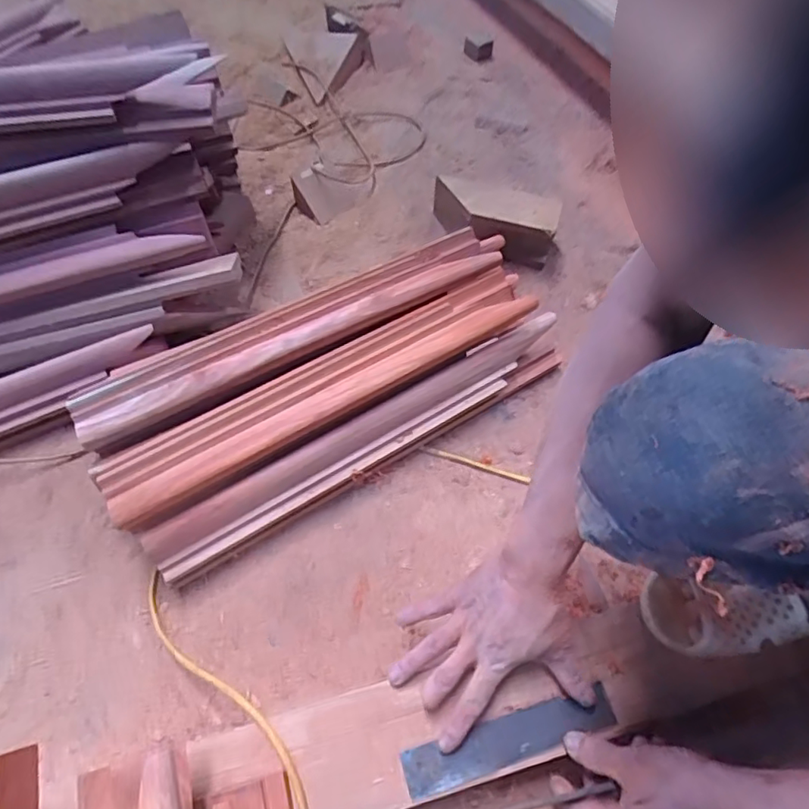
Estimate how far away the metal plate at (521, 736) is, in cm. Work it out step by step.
Opposite edges: (406, 782), (611, 704)
Real size: about 19.5 cm
Size in pixels = sqrt((611 - 406)^2 + (782 - 704)^2) = 219 px
Focal length: about 570 px
Distance from the camera = focal length * real size / size in pixels = 570 * 19.5 / 219 = 50.8 cm
